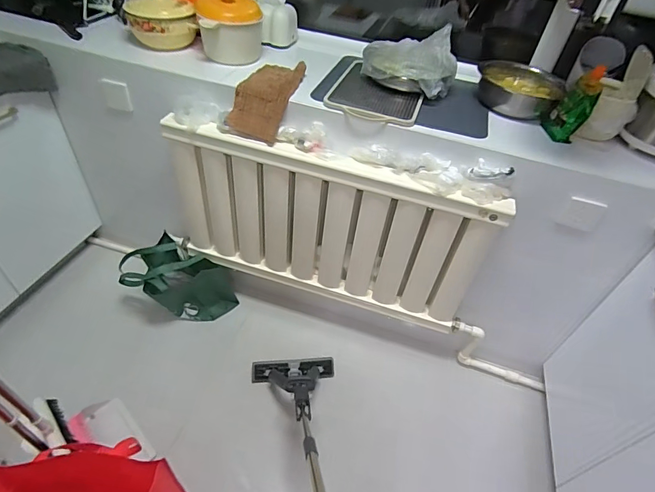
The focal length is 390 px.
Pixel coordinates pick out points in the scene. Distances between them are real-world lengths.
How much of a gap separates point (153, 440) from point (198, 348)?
360mm

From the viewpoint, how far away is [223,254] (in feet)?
4.750

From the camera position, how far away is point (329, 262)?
4.313 feet

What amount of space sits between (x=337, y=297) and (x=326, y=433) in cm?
45.8

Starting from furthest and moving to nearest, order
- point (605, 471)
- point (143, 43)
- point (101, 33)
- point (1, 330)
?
point (1, 330), point (101, 33), point (143, 43), point (605, 471)

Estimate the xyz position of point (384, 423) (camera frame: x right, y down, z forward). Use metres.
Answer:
(0.205, 0.642, 1.420)

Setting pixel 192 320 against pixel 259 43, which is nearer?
pixel 259 43

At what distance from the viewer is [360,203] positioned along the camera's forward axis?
1120 mm

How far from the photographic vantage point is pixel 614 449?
0.984 meters

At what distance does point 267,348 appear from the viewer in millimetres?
1571

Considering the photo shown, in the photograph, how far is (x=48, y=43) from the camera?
1.155 meters

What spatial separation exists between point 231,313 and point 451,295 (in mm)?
839

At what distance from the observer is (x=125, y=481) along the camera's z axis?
2.972ft

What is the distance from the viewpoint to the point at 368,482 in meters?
1.189

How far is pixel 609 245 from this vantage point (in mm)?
1069

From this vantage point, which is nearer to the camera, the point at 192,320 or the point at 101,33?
the point at 101,33

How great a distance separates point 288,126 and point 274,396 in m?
0.871

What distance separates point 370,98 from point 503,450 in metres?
1.225

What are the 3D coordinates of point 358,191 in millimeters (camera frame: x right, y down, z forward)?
(87, -151, 1097)

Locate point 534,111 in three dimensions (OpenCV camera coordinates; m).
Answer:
(0.564, -0.368, 1.069)

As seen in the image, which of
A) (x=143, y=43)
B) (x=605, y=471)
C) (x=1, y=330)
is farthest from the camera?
(x=1, y=330)

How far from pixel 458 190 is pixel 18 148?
1.328 meters

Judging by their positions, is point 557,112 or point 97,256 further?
point 97,256
